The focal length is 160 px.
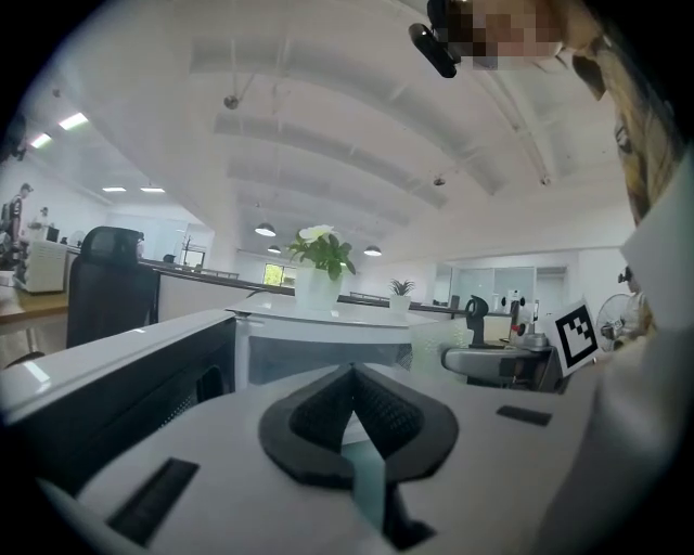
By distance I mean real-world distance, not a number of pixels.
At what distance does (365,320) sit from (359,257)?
608.2cm

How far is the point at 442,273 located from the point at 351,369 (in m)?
5.347

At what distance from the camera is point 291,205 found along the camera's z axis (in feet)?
14.360

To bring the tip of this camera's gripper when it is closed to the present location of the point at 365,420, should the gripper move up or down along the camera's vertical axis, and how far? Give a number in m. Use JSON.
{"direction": "down", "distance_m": 0.034}

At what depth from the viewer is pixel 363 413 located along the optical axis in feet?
0.280

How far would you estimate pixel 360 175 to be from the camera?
10.940ft

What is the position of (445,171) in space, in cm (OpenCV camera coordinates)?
(192.4, -215.6, 264.9)

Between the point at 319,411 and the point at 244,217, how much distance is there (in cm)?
614.6

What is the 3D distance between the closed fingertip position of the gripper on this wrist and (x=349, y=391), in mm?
27

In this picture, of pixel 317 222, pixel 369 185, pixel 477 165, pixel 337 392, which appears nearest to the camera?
pixel 337 392

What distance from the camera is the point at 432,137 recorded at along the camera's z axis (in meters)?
1.989

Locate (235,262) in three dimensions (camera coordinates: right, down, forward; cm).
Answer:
(-414.2, -60.4, 529.6)

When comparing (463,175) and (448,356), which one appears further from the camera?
(463,175)

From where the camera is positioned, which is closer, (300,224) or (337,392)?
(337,392)

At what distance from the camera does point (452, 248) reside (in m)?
3.756

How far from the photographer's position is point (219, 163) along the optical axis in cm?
277.2

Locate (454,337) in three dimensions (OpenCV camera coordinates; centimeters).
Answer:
(11.8, 6.5, 15.8)

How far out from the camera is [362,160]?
9.586 feet

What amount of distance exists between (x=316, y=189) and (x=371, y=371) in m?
4.514

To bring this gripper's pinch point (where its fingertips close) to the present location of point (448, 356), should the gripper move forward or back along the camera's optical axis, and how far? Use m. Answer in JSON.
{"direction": "forward", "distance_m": 0.036}

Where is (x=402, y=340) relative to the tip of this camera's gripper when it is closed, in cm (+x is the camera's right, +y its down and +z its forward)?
(8.1, 4.9, 14.5)

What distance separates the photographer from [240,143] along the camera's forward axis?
2.449m

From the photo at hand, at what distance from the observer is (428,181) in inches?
120.20

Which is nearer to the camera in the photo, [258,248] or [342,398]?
[342,398]

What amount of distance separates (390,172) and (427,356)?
12.701 ft

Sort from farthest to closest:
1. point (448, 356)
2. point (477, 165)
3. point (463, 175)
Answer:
1. point (463, 175)
2. point (477, 165)
3. point (448, 356)

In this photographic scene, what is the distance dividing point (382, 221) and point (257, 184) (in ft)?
12.022
